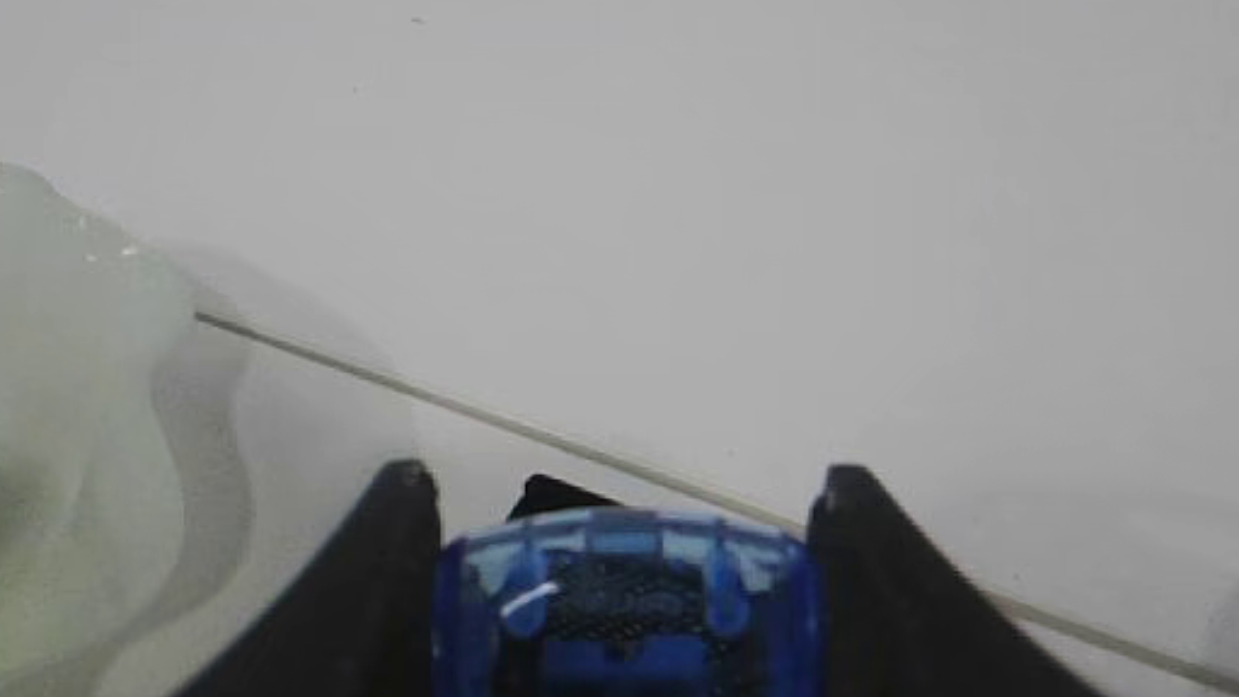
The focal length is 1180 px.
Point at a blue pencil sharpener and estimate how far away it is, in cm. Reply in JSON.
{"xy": [632, 654], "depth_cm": 9.6}
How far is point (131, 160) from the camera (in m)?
0.40
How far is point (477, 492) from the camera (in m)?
0.31
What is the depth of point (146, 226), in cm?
38.0
